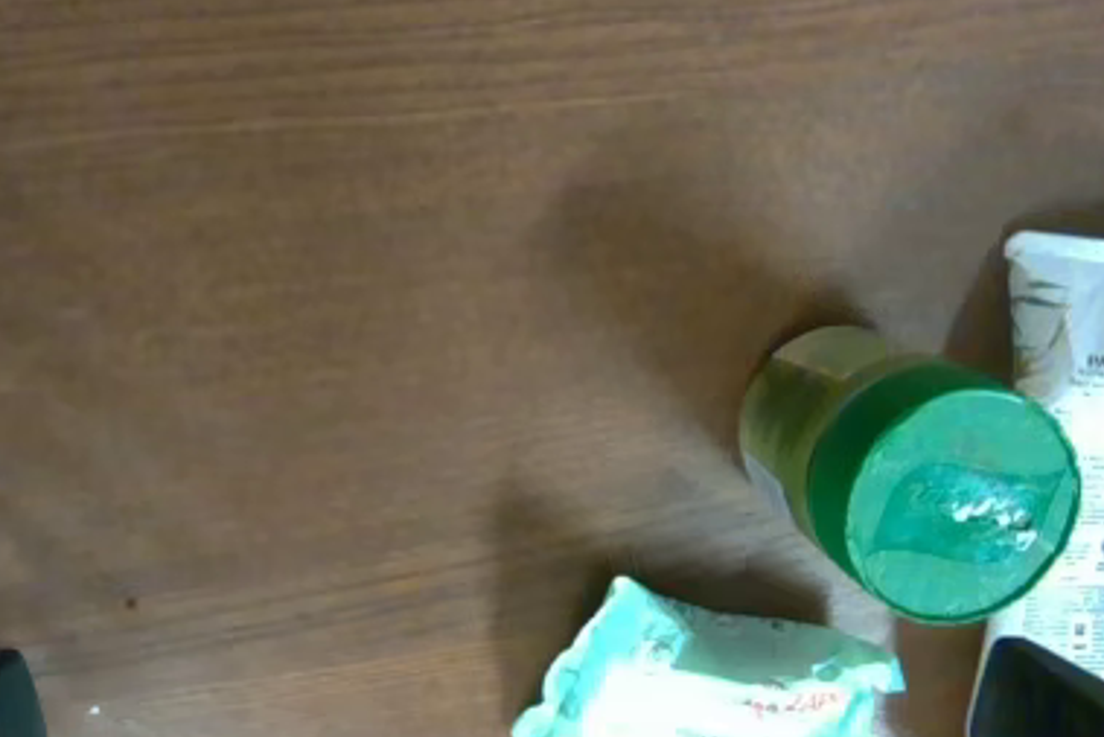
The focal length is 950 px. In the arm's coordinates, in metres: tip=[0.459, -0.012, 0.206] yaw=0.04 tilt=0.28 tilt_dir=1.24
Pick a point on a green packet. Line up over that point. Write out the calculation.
Green packet: at (697, 697)
Spot straight below the gripper: (443, 341)
Error right in the picture ≈ 0.079 m
Error up in the picture ≈ -0.109 m
Picture right, in the arm's axes = (cos(yaw), sin(yaw)) = (cos(0.04), sin(0.04)) = (0.999, 0.040)
Picture up, in the arm's axes = (-sin(yaw), cos(yaw)) = (-0.040, 0.999)
Move = error right × picture right + error up × picture up = 0.079 × (0.999, 0.040) + (-0.109) × (-0.040, 0.999) = (0.083, -0.106) m
Goal = tip + move = (0.459, -0.012) + (0.083, -0.106) = (0.542, -0.118) m
Length of the move = √(0.083² + (-0.106)²) = 0.135 m
Lined up before moving (within 0.02 m)? 0.135 ≥ 0.02, so no
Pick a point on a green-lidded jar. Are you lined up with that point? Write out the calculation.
Green-lidded jar: at (910, 461)
Spot straight below the gripper: (443, 341)
Error right in the picture ≈ 0.115 m
Error up in the picture ≈ -0.019 m
Picture right, in the arm's axes = (cos(yaw), sin(yaw)) = (cos(0.04), sin(0.04)) = (0.999, 0.040)
Picture up, in the arm's axes = (-sin(yaw), cos(yaw)) = (-0.040, 0.999)
Move = error right × picture right + error up × picture up = 0.115 × (0.999, 0.040) + (-0.019) × (-0.040, 0.999) = (0.116, -0.014) m
Goal = tip + move = (0.459, -0.012) + (0.116, -0.014) = (0.575, -0.026) m
Length of the move = √(0.116² + (-0.014)²) = 0.117 m
Lined up (within 0.02 m)? 0.117 ≥ 0.02, so no
